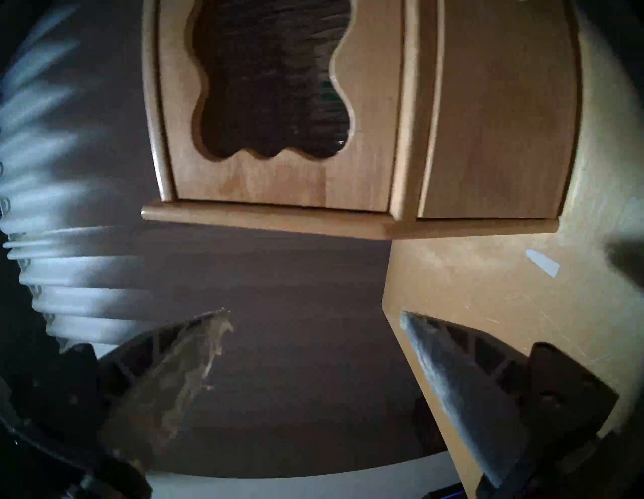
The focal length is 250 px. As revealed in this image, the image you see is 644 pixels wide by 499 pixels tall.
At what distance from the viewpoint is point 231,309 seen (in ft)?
4.246

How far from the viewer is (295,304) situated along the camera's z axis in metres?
1.314

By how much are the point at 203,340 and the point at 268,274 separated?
3.803ft

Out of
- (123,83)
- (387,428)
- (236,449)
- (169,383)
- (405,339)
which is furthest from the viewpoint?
(387,428)

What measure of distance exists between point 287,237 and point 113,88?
99.8 cm

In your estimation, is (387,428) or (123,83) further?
(387,428)

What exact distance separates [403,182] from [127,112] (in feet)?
4.012

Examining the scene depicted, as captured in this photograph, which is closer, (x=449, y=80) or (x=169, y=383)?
(x=169, y=383)

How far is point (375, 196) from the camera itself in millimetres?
182

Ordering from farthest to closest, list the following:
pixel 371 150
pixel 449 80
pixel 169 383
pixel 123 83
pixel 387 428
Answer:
pixel 387 428 > pixel 123 83 > pixel 371 150 > pixel 449 80 > pixel 169 383

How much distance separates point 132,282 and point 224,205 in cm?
133.9

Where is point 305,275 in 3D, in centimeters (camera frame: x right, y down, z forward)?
(-6.8, 13.9, 124.6)

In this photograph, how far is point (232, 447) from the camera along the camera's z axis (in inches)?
69.12

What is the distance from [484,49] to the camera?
0.405 ft

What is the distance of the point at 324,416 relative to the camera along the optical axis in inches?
73.36

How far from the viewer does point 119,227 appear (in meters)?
1.058

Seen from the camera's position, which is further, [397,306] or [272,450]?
[272,450]

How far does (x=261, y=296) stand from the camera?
1272 mm

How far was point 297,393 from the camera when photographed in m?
1.683

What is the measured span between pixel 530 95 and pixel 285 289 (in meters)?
1.219

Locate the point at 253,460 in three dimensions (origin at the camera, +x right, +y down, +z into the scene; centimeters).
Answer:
(-51.8, 169.7, 170.1)

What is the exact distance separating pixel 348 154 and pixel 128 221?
127.3 centimetres

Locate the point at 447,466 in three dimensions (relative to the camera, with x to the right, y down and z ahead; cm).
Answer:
(66.6, 113.3, 102.4)
